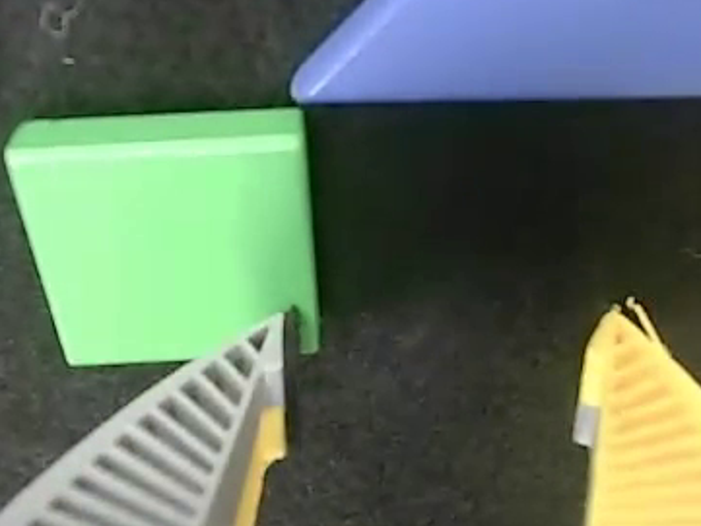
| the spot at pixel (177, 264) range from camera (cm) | 11.3 |
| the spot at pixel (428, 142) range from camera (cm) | 11.1 |
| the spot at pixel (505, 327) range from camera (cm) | 12.9 |
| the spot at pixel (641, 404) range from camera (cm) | 10.6 |
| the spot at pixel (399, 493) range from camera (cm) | 15.2 |
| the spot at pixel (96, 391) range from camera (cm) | 13.9 |
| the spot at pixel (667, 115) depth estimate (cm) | 10.8 |
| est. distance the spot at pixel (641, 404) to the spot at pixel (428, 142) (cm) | 4.0 |
